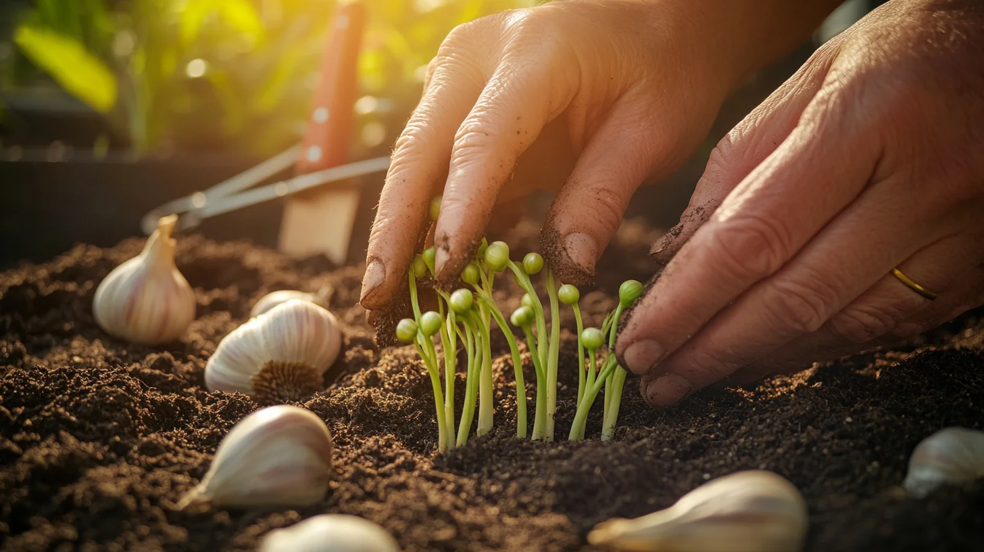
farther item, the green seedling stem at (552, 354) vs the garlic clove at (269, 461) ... The green seedling stem
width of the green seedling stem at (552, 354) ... 0.3 centimetres
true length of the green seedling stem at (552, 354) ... 5.0 centimetres
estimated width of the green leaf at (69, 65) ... 2.8 centimetres
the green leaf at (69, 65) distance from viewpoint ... 60.9 centimetres
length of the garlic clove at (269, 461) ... 4.1 centimetres
